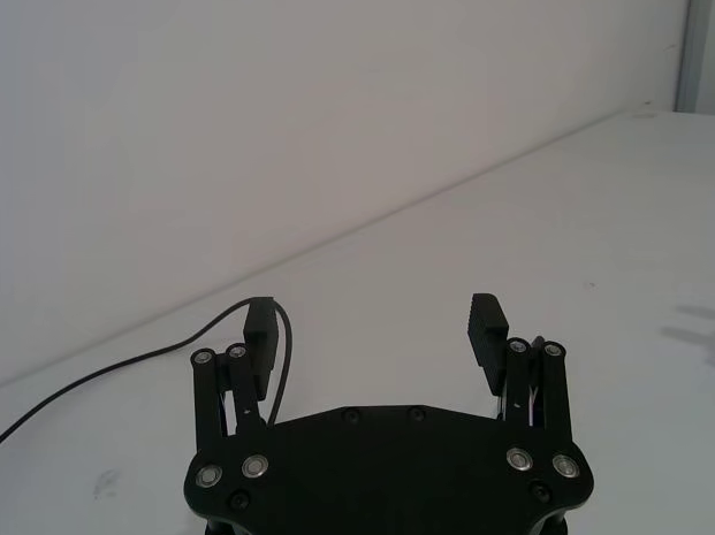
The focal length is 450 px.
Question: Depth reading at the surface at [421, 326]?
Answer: Estimated at 413 millimeters.

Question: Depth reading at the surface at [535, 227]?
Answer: Estimated at 506 millimeters.

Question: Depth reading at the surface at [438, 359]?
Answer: Estimated at 371 millimeters.

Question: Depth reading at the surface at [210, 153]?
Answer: Estimated at 482 millimeters.

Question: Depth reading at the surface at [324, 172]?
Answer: Estimated at 556 millimeters.

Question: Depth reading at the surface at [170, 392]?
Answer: Estimated at 427 millimeters.

